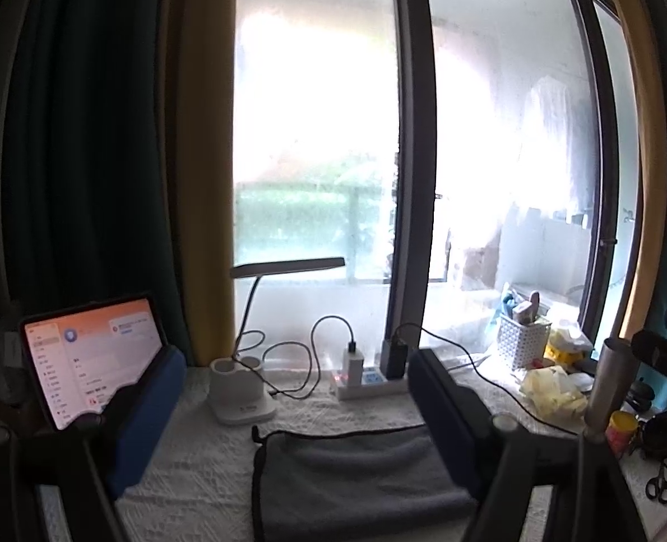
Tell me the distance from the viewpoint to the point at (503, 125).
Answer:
78.0 centimeters, roughly.
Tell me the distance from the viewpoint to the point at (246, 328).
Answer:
73.2 centimeters, roughly.
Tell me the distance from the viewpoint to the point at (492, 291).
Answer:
90.4 centimeters, roughly.
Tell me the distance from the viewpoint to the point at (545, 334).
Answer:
64.5 centimeters, roughly.
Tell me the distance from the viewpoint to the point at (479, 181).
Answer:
79.6 centimeters, roughly.
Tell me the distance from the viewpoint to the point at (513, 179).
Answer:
83.0 centimeters, roughly.
